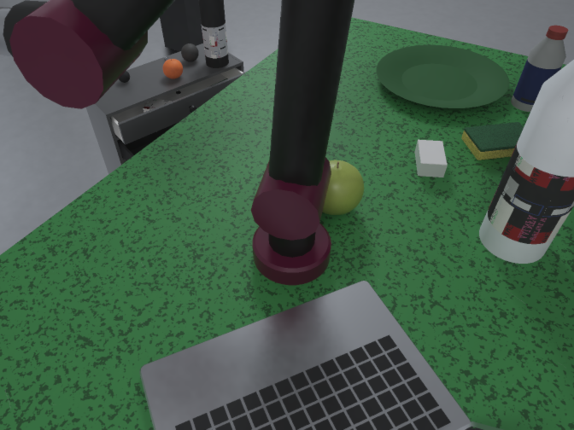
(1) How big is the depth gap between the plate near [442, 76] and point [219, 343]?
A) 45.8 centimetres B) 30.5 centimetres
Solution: A
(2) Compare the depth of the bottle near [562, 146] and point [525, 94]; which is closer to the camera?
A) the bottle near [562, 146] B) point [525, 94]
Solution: A
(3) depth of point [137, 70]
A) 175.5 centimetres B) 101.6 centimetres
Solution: A
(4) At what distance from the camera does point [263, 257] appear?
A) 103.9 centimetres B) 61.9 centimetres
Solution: B
